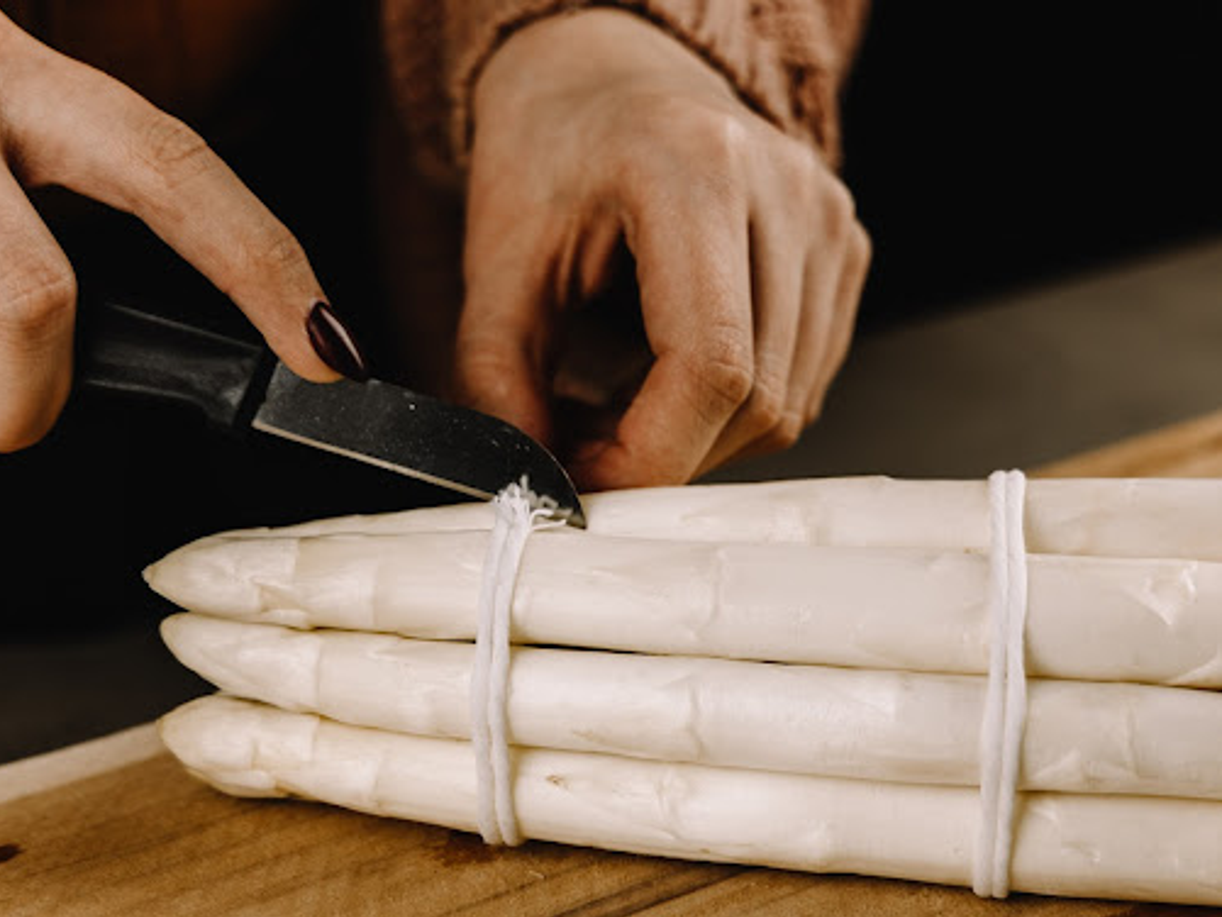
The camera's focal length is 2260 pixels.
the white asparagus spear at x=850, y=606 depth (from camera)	379 millimetres
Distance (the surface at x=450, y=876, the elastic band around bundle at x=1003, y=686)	103 millimetres
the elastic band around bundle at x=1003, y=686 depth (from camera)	372 millimetres
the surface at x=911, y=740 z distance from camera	376 millimetres
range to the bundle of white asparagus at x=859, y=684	380 millimetres
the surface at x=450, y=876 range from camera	397 millimetres
